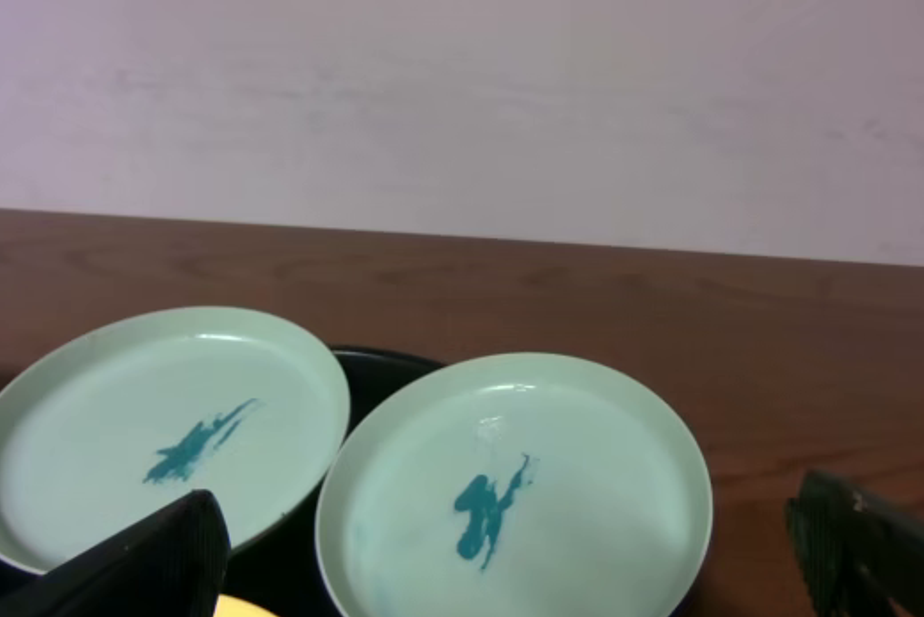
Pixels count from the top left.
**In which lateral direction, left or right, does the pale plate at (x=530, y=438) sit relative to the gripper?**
It's right for the pale plate at (x=530, y=438).

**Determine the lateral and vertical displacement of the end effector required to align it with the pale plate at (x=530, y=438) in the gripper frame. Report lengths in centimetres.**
Move 1.9 centimetres to the right and 11.8 centimetres down.

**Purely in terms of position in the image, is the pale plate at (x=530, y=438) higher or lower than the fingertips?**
In the image, the pale plate at (x=530, y=438) appears higher than the fingertips.

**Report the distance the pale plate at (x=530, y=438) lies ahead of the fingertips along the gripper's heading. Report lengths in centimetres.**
Roughly 18.5 centimetres.

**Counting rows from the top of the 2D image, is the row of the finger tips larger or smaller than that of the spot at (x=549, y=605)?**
The row number is smaller for the finger tips.

